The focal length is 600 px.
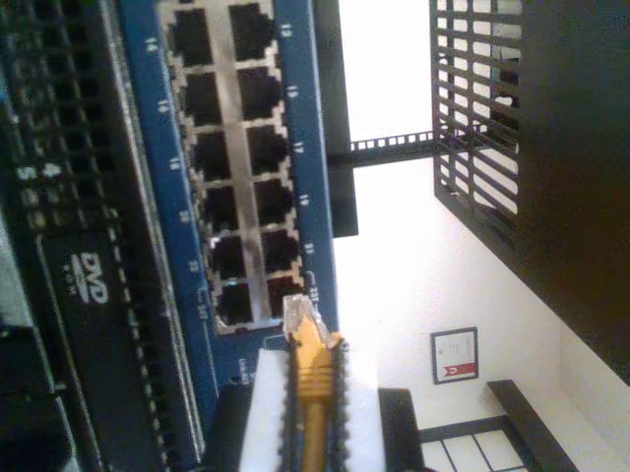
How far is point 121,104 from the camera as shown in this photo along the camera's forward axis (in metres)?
0.133

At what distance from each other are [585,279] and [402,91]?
284.4cm

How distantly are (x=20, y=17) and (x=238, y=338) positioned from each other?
9.6cm

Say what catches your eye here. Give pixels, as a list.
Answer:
- yellow cable (313, 378)

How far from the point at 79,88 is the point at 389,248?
360.5 centimetres

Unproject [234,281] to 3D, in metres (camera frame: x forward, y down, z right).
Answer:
(0.164, 0.013, -0.024)

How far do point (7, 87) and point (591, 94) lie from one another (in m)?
0.278

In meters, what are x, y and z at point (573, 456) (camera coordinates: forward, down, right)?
(3.590, 1.326, 1.492)

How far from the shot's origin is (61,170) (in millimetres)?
135

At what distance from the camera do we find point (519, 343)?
4.036 m

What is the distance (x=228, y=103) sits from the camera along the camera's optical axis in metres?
0.146

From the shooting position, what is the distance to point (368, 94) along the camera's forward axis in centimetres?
306.8

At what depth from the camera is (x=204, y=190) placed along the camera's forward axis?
0.153 m

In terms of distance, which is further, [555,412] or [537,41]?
[555,412]

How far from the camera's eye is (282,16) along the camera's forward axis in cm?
14.1

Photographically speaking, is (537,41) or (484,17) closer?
(537,41)

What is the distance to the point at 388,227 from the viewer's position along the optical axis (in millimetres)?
3658

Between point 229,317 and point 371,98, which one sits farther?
point 371,98
